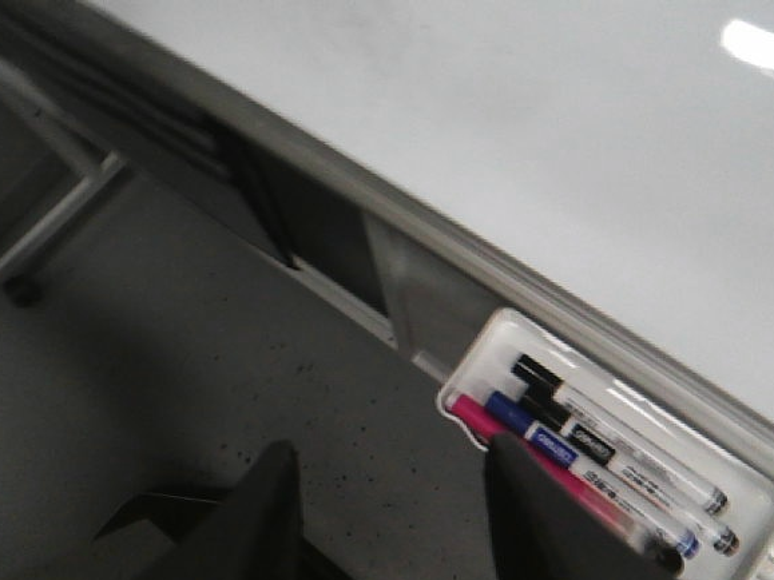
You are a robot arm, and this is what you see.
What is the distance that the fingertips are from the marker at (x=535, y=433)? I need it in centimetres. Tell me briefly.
Roughly 31.0 cm.
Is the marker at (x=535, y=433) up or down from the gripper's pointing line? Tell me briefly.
Shift down.
